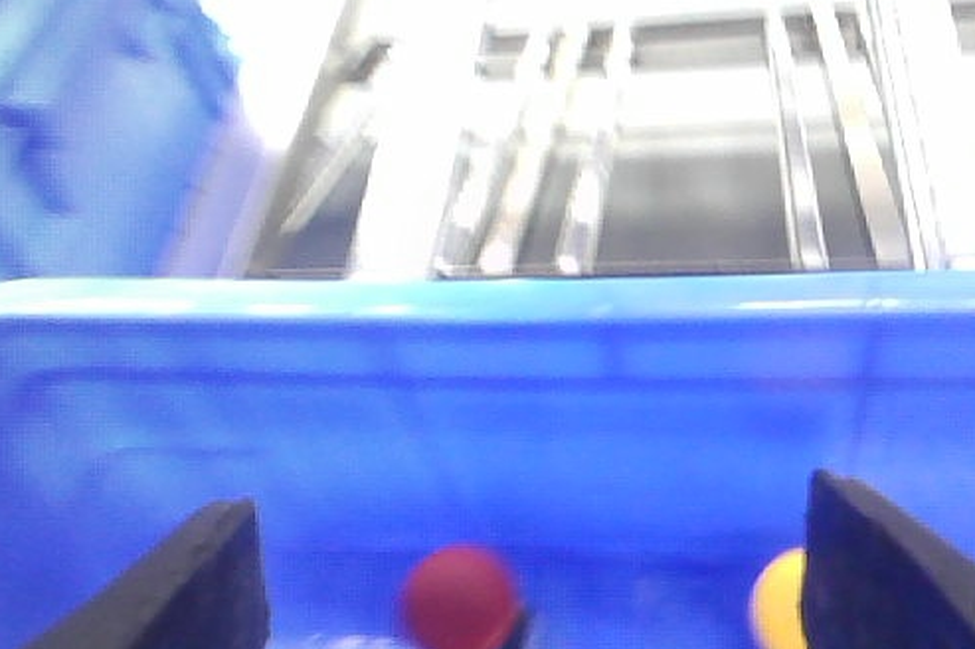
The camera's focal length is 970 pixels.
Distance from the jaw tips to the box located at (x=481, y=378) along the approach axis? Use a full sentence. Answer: Ignoring sideways offset, the box located at (x=481, y=378) is ahead of the fingertips along the gripper's pointing direction by 16.8 cm.
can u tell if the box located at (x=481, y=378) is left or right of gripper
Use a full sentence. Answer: Relative to my fingers, the box located at (x=481, y=378) is on my left.
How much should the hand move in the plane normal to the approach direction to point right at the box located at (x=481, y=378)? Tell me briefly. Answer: Go 1.4 cm left and 5.6 cm down.
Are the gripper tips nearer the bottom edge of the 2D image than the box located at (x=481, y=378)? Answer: Yes.
